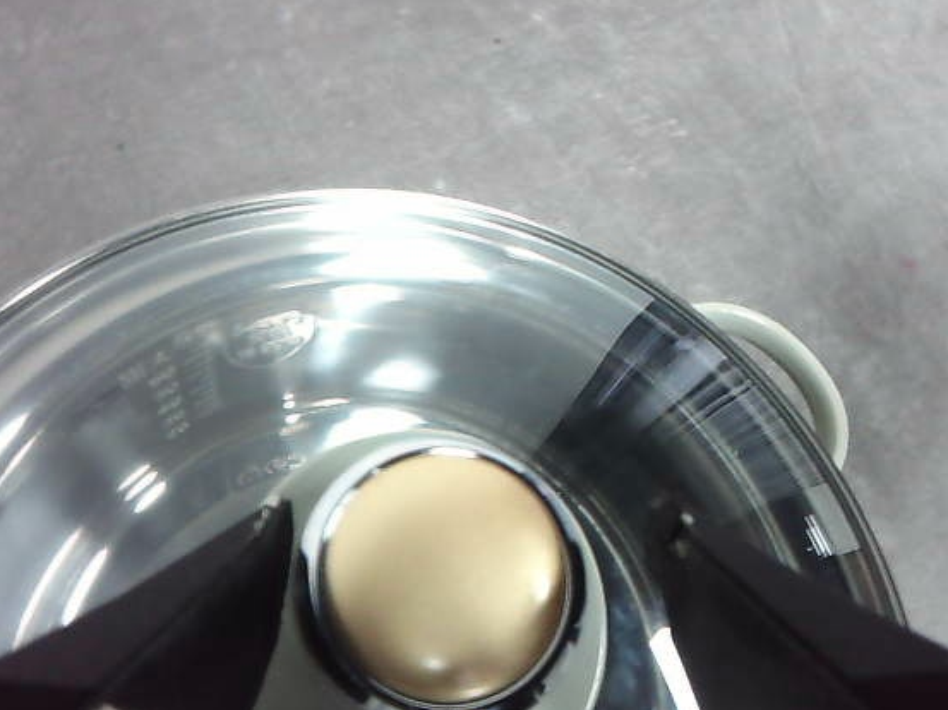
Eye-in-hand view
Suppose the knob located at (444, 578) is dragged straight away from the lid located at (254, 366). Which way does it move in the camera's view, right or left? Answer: Right.
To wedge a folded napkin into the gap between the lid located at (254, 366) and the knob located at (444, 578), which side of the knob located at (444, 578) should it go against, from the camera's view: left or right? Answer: Left.
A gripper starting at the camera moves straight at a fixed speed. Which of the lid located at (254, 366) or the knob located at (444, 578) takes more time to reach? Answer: The lid.
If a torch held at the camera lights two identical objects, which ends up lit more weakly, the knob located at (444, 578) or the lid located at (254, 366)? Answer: The lid.
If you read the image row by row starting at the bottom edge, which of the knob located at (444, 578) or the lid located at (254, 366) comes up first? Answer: The knob.
